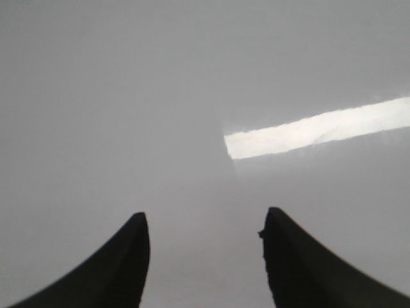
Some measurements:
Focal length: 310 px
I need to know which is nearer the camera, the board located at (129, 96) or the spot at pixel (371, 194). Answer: the spot at pixel (371, 194)
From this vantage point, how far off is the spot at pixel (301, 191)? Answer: 276 millimetres
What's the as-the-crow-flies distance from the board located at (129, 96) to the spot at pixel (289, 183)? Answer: 199 millimetres
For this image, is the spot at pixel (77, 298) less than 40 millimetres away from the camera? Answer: no
